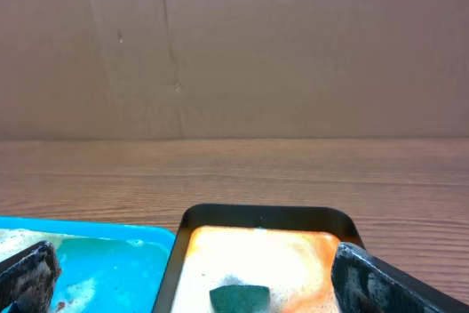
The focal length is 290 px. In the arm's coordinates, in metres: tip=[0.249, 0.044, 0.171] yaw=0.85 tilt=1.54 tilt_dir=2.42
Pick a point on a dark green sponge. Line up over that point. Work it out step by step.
Dark green sponge: at (238, 298)
Where the gripper would land: below the image
Offset right in the image ≈ 0.025 m
Offset up in the image ≈ 0.096 m
Image right, in the arm's axes = (cos(yaw), sin(yaw)) = (cos(0.85), sin(0.85)) = (0.660, 0.751)
Image up, in the arm's axes = (-sin(yaw), cos(yaw)) = (-0.751, 0.660)
Move = offset right × image right + offset up × image up = 0.025 × (0.660, 0.751) + 0.096 × (-0.751, 0.660) = (-0.056, 0.082) m
Goal = tip + move = (0.249, 0.044) + (-0.056, 0.082) = (0.193, 0.126) m
Distance to move = √((-0.056)² + 0.082²) = 0.099 m
Lined up before the move (within 0.02 m)? 0.099 ≥ 0.02, so no
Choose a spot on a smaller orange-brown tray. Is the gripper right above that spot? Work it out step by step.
Smaller orange-brown tray: at (266, 215)
Where the gripper would land: below the image
Offset right in the image ≈ 0.074 m
Offset up in the image ≈ 0.209 m
Image right, in the arm's axes = (cos(yaw), sin(yaw)) = (cos(0.85), sin(0.85)) = (0.660, 0.751)
Image up, in the arm's axes = (-sin(yaw), cos(yaw)) = (-0.751, 0.660)
Move = offset right × image right + offset up × image up = 0.074 × (0.660, 0.751) + 0.209 × (-0.751, 0.660) = (-0.108, 0.194) m
Goal = tip + move = (0.249, 0.044) + (-0.108, 0.194) = (0.141, 0.238) m
Distance to move = √((-0.108)² + 0.194²) = 0.222 m
Lined up (within 0.02 m)? 0.222 ≥ 0.02, so no
